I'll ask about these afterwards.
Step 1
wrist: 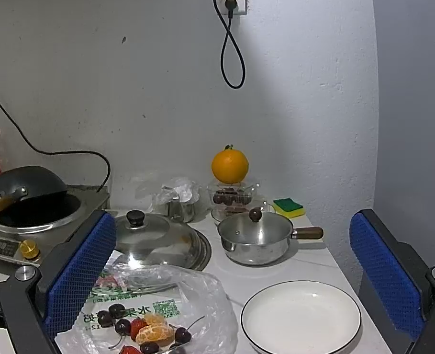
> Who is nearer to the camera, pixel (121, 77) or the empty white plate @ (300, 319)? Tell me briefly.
The empty white plate @ (300, 319).
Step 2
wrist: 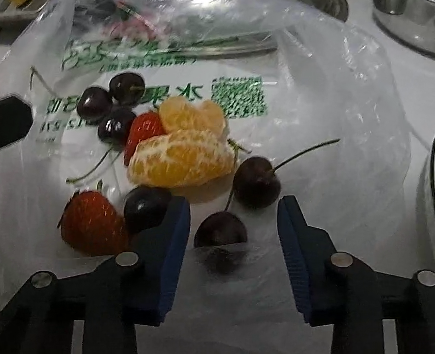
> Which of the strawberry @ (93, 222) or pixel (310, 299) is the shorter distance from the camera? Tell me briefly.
Pixel (310, 299), by the look of it.
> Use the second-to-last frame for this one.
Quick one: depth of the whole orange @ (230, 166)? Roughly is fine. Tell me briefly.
Estimated at 735mm.
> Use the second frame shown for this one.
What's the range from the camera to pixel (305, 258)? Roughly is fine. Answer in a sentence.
The camera is 83mm from pixel (305, 258).
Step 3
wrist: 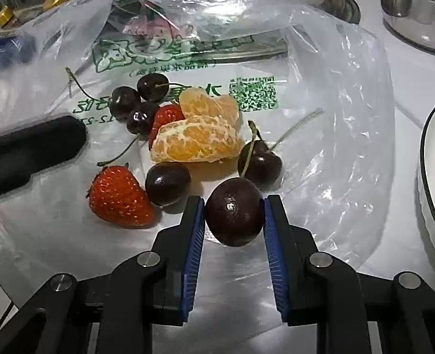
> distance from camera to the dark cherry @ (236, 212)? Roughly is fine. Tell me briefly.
115mm from the camera.
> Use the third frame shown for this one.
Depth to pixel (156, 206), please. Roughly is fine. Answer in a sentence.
The depth is 179mm.
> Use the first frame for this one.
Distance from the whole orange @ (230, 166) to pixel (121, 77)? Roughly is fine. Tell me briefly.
roughly 437mm
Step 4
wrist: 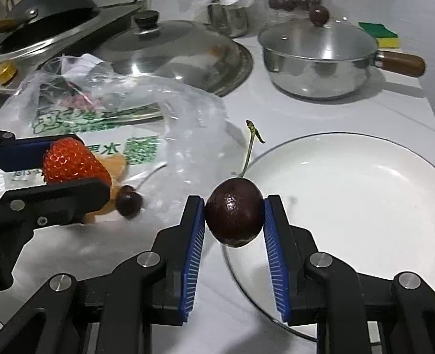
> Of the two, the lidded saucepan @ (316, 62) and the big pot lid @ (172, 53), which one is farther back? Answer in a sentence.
I'd go with the big pot lid.
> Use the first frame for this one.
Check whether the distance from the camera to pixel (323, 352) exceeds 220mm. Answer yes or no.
yes
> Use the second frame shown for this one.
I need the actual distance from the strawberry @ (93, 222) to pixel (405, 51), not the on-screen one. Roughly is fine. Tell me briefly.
approx 316mm
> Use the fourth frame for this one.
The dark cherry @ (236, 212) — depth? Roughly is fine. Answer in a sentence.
The dark cherry @ (236, 212) sits about 114mm away.
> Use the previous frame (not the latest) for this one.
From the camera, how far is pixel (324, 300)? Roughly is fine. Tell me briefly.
69mm or so.
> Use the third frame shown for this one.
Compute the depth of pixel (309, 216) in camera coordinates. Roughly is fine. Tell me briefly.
145mm or so.
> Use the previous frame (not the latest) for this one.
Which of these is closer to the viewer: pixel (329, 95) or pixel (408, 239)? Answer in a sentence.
Pixel (408, 239) is nearer.
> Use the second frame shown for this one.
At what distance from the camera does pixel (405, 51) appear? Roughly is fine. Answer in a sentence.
I'd say 242mm.
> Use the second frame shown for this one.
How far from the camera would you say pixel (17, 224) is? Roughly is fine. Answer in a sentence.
Pixel (17, 224) sits about 161mm away.
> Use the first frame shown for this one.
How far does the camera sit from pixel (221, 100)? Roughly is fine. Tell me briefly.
Close to 845mm.
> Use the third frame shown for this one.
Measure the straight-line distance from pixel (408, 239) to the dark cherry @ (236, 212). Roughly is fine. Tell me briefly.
Best guess: 102mm.
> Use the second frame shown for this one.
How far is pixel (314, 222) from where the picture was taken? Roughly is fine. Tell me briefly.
137mm or so.
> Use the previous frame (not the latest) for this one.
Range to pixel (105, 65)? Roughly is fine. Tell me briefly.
Approximately 287mm.
